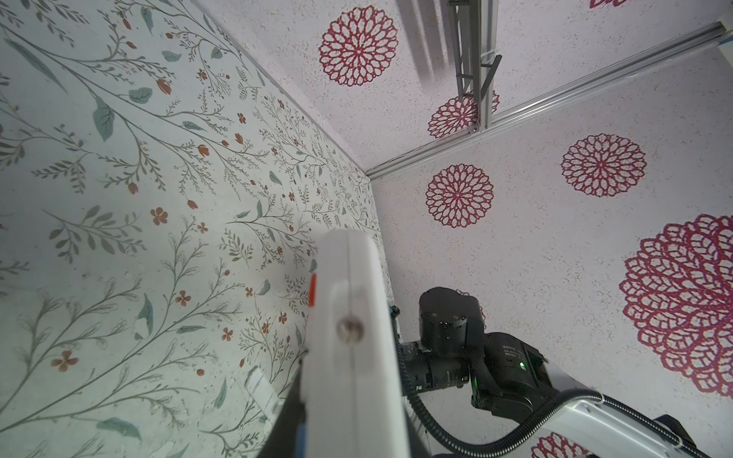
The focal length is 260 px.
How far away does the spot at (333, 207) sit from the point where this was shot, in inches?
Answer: 23.9 in
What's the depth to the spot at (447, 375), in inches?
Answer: 12.1 in
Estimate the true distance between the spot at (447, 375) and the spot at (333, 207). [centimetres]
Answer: 39.7 cm
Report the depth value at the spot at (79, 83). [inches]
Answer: 8.8 in
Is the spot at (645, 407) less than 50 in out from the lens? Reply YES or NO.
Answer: YES
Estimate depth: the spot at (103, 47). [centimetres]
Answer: 24.9 cm
